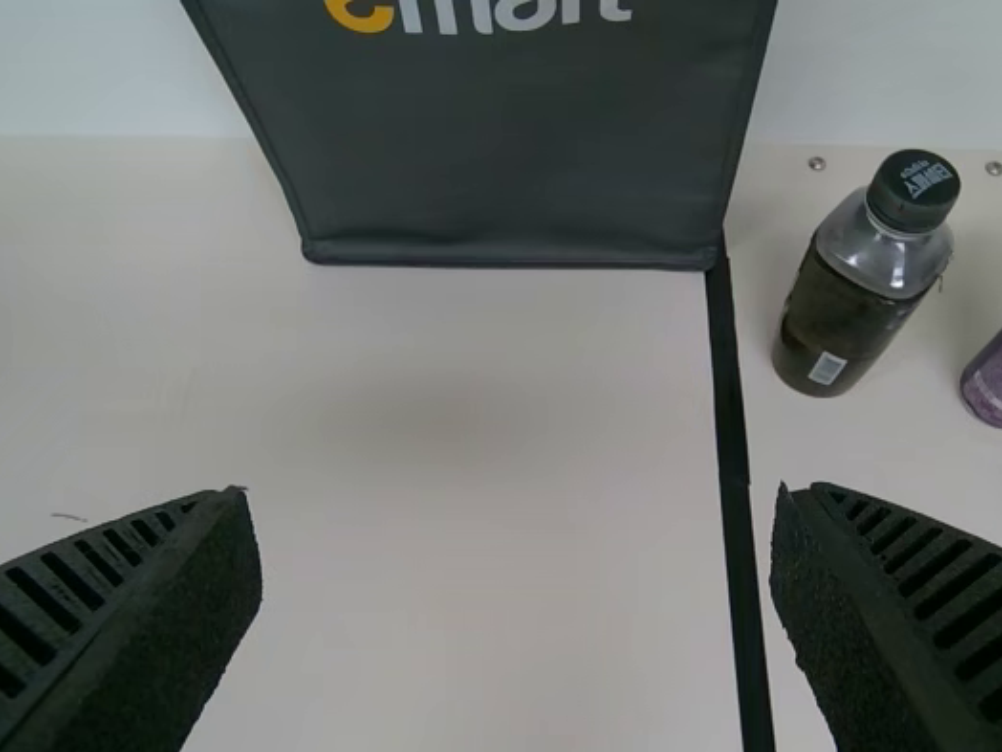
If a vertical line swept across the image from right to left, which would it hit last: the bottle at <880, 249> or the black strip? The black strip
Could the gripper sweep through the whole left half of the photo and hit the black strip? No
